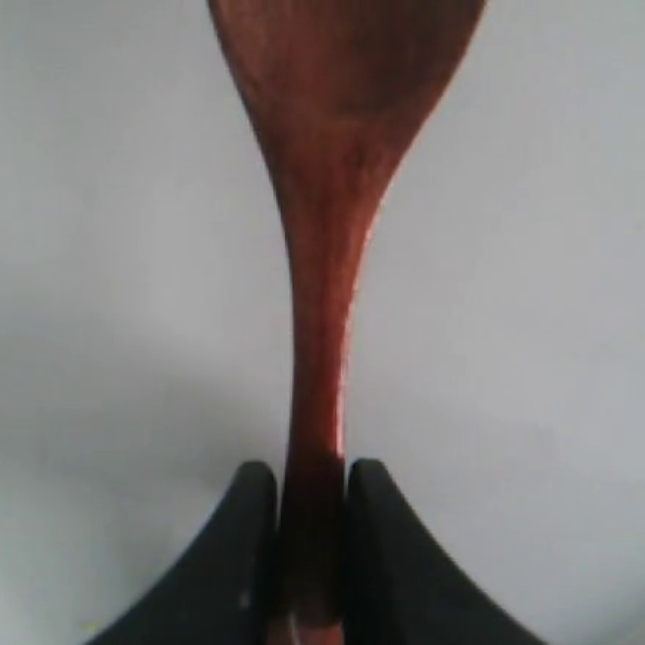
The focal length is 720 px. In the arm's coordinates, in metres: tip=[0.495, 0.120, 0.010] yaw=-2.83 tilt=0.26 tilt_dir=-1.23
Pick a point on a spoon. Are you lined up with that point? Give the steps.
Spoon: pixel (341, 80)
Spot straight below the gripper: (310, 514)
Error right in the picture ~ 0.002 m
Error up in the picture ~ 0.066 m
Picture right, in the arm's axes = (cos(yaw), sin(yaw)) = (cos(-2.83), sin(-2.83)) = (-0.952, -0.307)
Picture up, in the arm's axes = (-sin(yaw), cos(yaw)) = (0.307, -0.952)
Move = error right * picture right + error up * picture up = 0.002 * (-0.952, -0.307) + 0.066 * (0.307, -0.952) = (0.018, -0.063) m
New position = tip + move = (0.495, 0.120) + (0.018, -0.063) = (0.513, 0.057) m
Length of the move = sqrt(0.018**2 + (-0.063)**2) = 0.066 m
Lined up (within 0.02 m)? 0.066 >= 0.02, so no
